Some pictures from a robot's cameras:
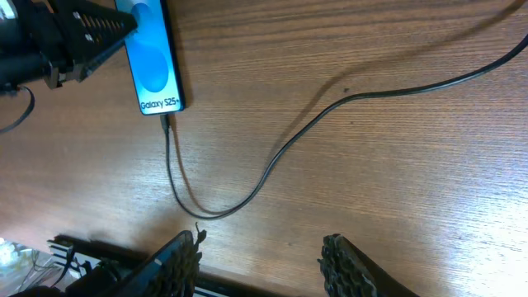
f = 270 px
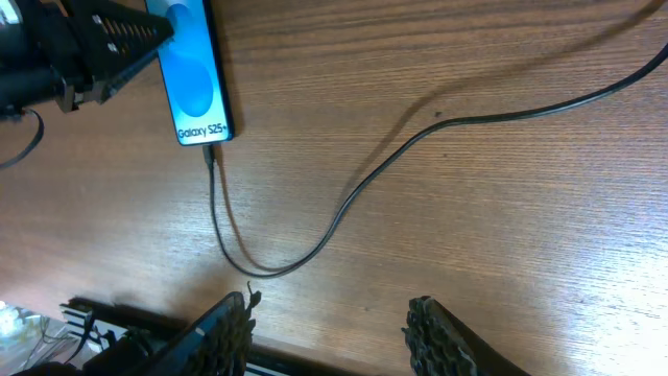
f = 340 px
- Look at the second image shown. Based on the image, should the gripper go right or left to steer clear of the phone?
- right
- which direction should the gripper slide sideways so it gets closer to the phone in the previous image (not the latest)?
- left
